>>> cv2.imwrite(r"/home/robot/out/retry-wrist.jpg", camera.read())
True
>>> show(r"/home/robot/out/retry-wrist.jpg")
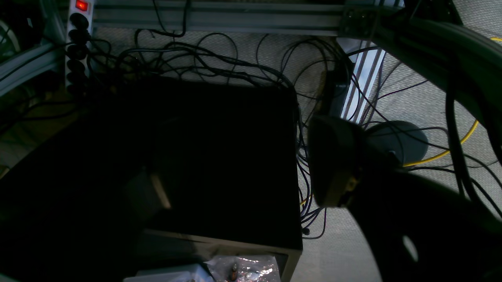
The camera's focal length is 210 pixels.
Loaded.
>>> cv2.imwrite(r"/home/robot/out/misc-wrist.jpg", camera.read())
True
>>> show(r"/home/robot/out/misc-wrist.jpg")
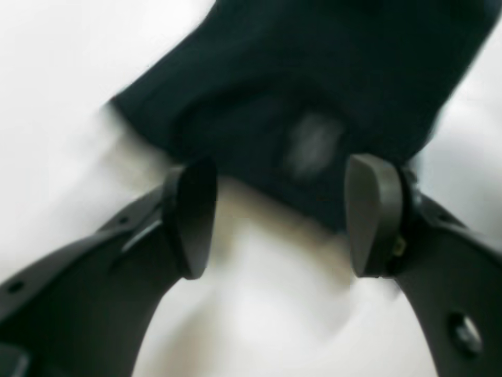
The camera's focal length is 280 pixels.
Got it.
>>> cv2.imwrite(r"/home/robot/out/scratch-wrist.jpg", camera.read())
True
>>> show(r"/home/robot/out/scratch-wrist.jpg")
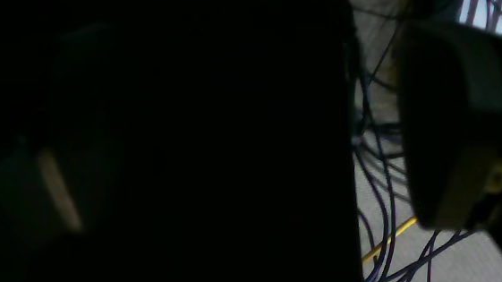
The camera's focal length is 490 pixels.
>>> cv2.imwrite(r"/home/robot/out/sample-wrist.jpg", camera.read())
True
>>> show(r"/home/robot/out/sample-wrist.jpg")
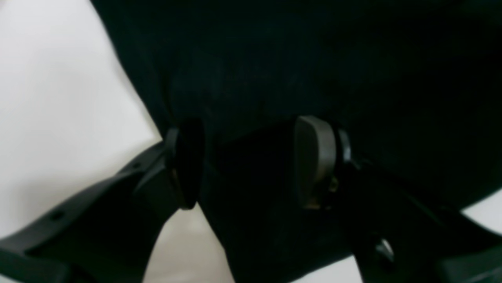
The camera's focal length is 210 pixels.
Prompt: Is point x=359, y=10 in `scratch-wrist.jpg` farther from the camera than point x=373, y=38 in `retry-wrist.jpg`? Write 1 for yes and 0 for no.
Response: 1

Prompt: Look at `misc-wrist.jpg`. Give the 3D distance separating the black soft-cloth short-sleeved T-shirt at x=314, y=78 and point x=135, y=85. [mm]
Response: 132 millimetres

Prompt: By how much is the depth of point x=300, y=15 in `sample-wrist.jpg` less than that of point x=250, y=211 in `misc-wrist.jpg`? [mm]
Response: 69 millimetres

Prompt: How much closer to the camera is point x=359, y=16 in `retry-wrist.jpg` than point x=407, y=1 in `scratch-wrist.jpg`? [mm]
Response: 166 millimetres

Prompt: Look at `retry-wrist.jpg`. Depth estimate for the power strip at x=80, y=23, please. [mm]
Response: 494 millimetres

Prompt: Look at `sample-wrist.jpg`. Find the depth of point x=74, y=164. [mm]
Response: 174 millimetres

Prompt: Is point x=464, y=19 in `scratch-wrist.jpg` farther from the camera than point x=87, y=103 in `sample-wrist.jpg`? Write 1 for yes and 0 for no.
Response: 1

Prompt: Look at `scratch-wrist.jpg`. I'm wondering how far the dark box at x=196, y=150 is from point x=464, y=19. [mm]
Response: 434 millimetres

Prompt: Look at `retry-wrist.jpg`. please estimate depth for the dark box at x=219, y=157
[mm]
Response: 379 millimetres

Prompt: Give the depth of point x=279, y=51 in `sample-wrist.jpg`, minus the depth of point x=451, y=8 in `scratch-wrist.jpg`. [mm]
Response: -474 millimetres

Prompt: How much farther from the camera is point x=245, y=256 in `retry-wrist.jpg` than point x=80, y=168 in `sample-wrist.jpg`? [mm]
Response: 95 millimetres

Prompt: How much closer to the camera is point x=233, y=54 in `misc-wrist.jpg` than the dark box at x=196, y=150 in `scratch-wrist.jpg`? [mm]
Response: 183 millimetres

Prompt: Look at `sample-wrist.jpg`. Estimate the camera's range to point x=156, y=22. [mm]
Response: 146 millimetres

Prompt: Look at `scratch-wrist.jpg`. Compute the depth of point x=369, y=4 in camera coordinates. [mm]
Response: 644 millimetres

